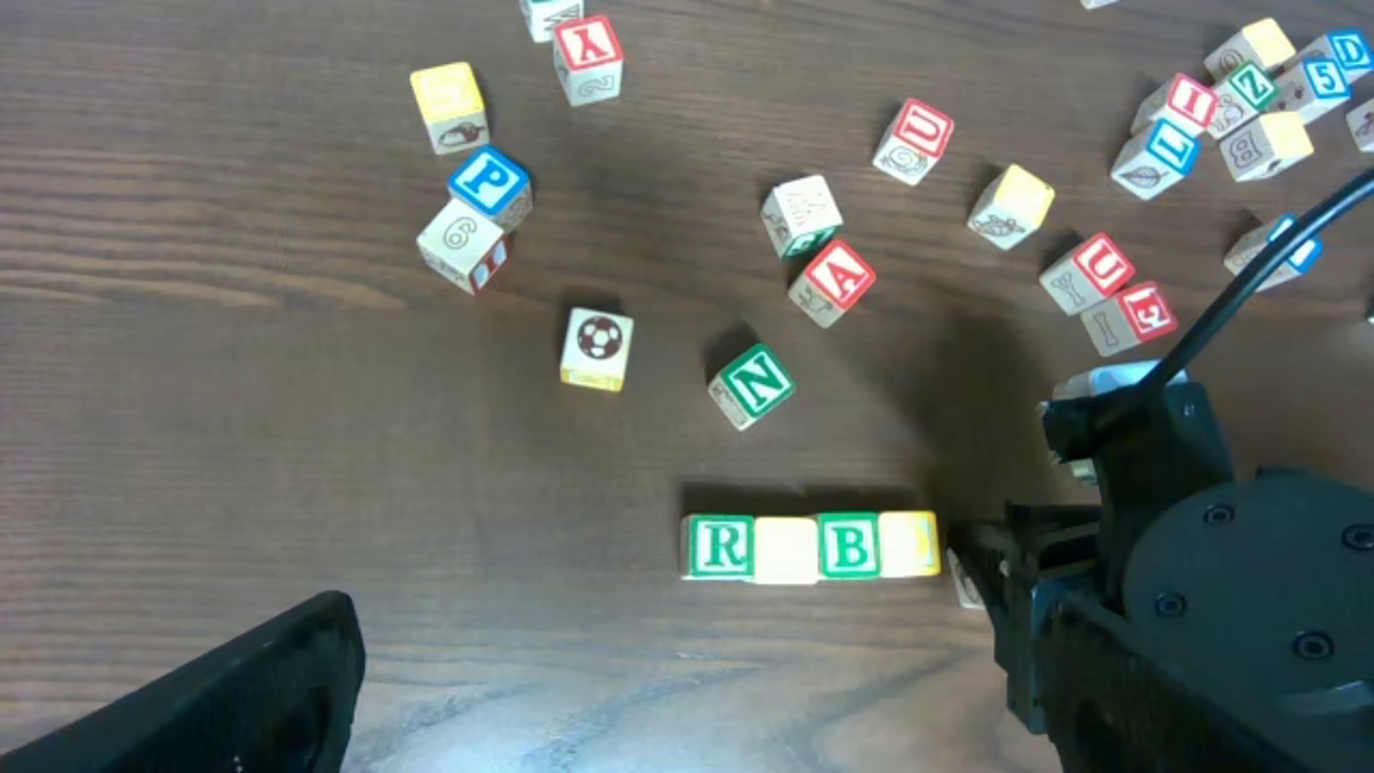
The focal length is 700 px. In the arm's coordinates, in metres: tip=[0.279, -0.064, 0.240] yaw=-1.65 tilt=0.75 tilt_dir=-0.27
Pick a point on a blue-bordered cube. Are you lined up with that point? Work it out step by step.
Blue-bordered cube: at (488, 181)
Spot straight below the gripper: (594, 597)
Gap right in the picture ~ -0.063 m
Gap up in the picture ~ 0.194 m
Picture right, in the arm's axes = (cos(yaw), sin(yaw)) = (cos(-1.65), sin(-1.65)) = (-0.079, -0.997)
Picture up, in the arm's axes = (-sin(yaw), cos(yaw)) = (0.997, -0.079)
Move = gap right * picture right + gap up * picture up = -0.063 * (-0.079, -0.997) + 0.194 * (0.997, -0.079) = (0.198, 0.047) m
New position = tip + move = (0.279, -0.064) + (0.198, 0.047) = (0.477, -0.017) m
Distance to move = sqrt(0.198**2 + 0.047**2) = 0.204 m
Lined up (within 0.02 m)? 0.204 >= 0.02, so no
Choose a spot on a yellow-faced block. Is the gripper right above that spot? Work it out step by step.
Yellow-faced block: at (909, 535)
Spot straight below the gripper: (594, 597)
Gap right in the picture ~ 0.145 m
Gap up in the picture ~ 0.030 m
Picture right, in the arm's axes = (cos(yaw), sin(yaw)) = (cos(-1.65), sin(-1.65)) = (-0.079, -0.997)
Picture up, in the arm's axes = (-sin(yaw), cos(yaw)) = (0.997, -0.079)
Move = gap right * picture right + gap up * picture up = 0.145 * (-0.079, -0.997) + 0.030 * (0.997, -0.079) = (0.018, -0.147) m
New position = tip + move = (0.279, -0.064) + (0.018, -0.147) = (0.297, -0.211) m
Distance to move = sqrt(0.018**2 + (-0.147)**2) = 0.148 m
Lined up (within 0.02 m)? 0.148 >= 0.02, so no
